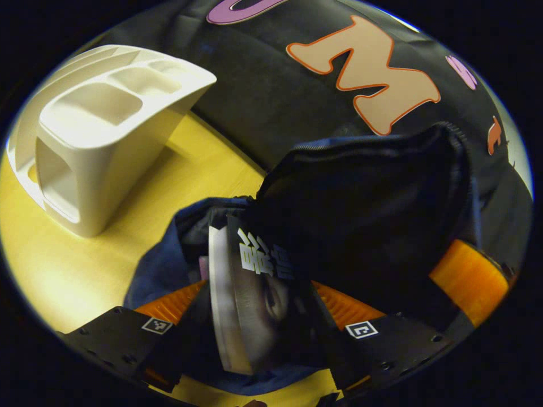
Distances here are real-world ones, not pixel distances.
Going straight from point (229, 88) to point (241, 134) covers fourteen centimetres.
The estimated distance from point (285, 74) to point (168, 314) is forty-three centimetres.
Point (384, 122) and point (329, 321) differ in depth, and the closer of them is point (329, 321).
The vector from point (326, 325) to point (384, 122) has a length of forty-seven centimetres.
Measured from the camera, the farther of point (326, 325) and point (241, 134) is point (241, 134).
